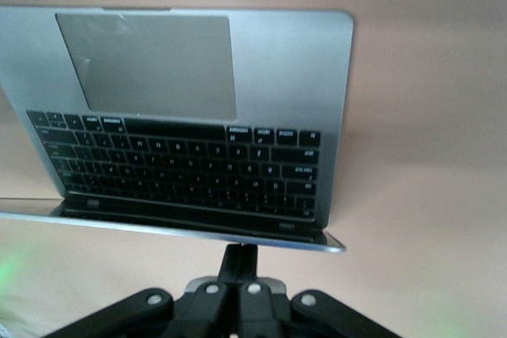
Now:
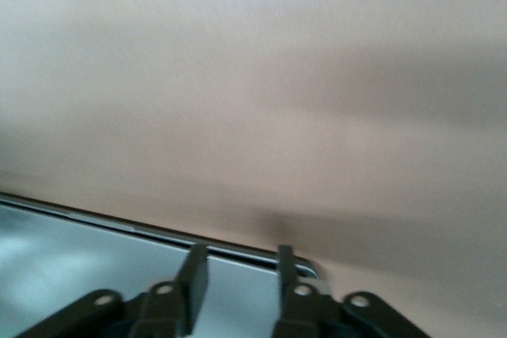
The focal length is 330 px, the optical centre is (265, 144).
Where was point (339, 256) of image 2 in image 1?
[370, 1]
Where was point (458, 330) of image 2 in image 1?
[470, 57]
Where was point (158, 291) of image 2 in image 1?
on the gripper
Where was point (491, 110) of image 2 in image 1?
out of view
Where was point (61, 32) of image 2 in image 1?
out of view
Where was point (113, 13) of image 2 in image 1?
out of view
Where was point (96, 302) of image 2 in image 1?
on the gripper
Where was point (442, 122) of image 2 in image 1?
out of view
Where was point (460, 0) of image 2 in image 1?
out of view
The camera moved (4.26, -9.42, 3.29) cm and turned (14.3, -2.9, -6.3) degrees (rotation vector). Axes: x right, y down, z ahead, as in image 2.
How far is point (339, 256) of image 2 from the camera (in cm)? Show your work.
In image 1: (370, 1)
Lens distortion: small
With the camera's turn undone = (370, 1) rotated by (-14.3, 2.9, 6.3) degrees = (391, 102)
Shift in y = 102 − 256 = -154 px
Pixels from centre = 102 − 144 = -42 px
Depth = (focal length × move down − pixels from centre × move ahead) / shift = (330 × (-9.42) − (-42) × 3.29) / (-154) = (-3108.6 − (-138.18)) / (-154) = -2970.42 / (-154) = 19.3 cm
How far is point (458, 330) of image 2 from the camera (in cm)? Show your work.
In image 1: (470, 57)
Lens distortion: small
With the camera's turn undone = (470, 57) rotated by (-14.3, 2.9, 6.3) degrees = (492, 164)
Shift in y = 164 − 330 = -166 px
Pixels from centre = 164 − 144 = 20 px
Depth = (focal length × move down − pixels from centre × move ahead) / shift = (330 × (-9.42) − 20 × 3.29) / (-166) = (-3108.6 − 65.8) / (-166) = -3174.4 / (-166) = 19.1 cm
